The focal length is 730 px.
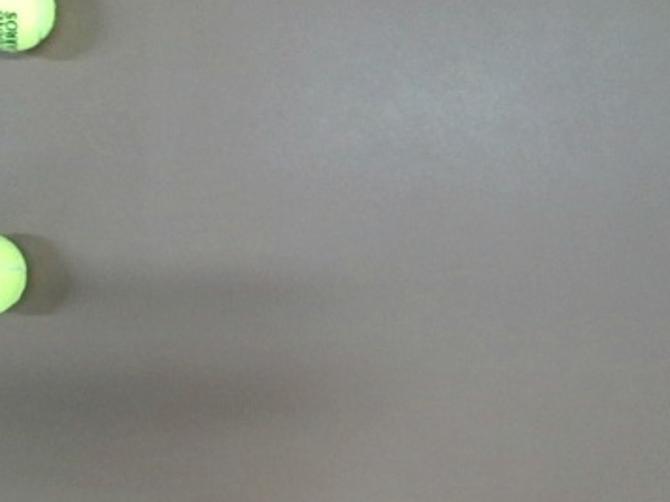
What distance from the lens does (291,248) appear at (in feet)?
2.017

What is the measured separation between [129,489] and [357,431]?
208 mm

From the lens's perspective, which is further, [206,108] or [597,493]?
[597,493]

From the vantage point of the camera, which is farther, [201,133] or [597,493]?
[597,493]

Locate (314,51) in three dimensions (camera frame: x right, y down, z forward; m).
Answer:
(-0.016, -0.159, 0.599)

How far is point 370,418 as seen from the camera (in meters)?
0.631

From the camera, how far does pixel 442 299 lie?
0.622 m

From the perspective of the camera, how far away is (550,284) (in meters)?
0.622

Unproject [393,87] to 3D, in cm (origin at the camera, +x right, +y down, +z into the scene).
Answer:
(4.8, -13.2, 60.3)

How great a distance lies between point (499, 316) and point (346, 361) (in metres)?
0.137

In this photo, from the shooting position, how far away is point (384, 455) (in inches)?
25.01

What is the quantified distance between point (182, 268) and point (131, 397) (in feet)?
0.397

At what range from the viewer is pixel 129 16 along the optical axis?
594mm

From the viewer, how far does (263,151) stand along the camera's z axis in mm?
606

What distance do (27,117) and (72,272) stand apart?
0.425 feet

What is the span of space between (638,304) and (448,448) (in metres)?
0.208

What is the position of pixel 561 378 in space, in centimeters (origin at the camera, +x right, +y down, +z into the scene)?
(19.9, 11.2, 63.1)

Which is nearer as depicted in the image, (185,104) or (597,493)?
(185,104)

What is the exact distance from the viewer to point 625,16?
23.62 inches

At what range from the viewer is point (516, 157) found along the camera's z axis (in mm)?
610

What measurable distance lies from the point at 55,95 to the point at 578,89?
0.425 metres
